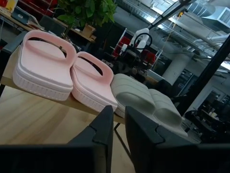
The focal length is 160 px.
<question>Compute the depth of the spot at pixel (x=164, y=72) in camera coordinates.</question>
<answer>4.764m</answer>
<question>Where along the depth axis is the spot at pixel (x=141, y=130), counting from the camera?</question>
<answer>0.071m</answer>
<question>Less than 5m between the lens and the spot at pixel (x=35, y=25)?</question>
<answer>yes</answer>
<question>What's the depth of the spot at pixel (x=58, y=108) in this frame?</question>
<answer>0.494m</answer>
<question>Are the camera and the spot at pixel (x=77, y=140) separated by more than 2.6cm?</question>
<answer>yes</answer>
